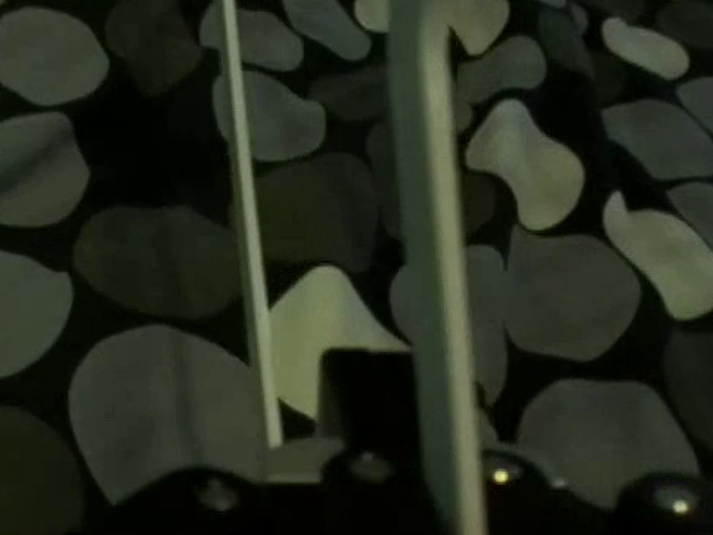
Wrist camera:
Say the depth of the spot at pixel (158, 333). The camera is 0.285 metres from the spot at pixel (158, 333).
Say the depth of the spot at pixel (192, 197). The camera is 0.327 metres from the spot at pixel (192, 197).
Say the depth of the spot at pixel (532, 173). The camera is 0.394 metres from the spot at pixel (532, 173).
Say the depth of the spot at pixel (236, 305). The camera is 0.299 metres from the spot at pixel (236, 305).
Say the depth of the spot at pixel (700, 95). The camera is 0.495 metres from the spot at pixel (700, 95).
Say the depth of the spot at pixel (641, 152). The camera is 0.445 metres from the spot at pixel (641, 152).
